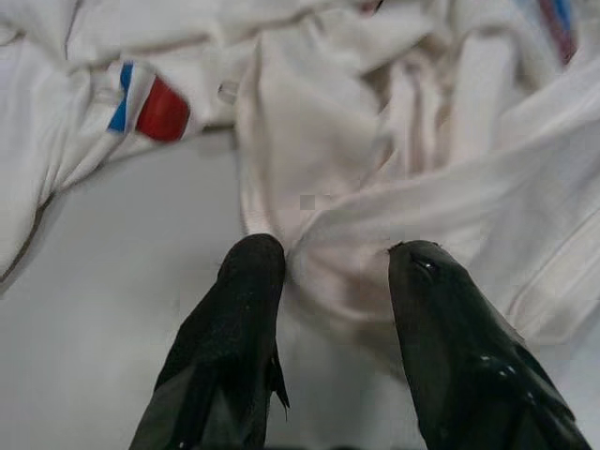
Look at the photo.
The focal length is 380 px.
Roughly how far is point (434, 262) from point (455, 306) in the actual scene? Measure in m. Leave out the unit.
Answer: 0.014
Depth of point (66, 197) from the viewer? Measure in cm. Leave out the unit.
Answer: 18.3
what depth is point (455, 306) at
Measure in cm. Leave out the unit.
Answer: 6.8
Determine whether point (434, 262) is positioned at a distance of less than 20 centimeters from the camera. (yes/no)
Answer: yes
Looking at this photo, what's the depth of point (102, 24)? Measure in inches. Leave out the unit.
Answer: 8.2
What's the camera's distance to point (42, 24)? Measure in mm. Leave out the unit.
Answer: 219
